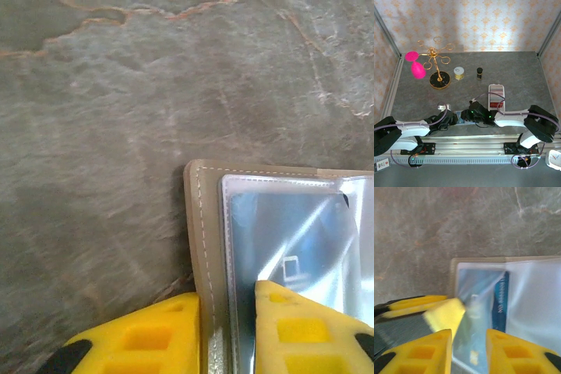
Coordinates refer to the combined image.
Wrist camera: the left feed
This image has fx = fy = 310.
What is the fingertip distance to the pale blue credit card @ (293, 234)? No need to be exact.
33 millimeters.
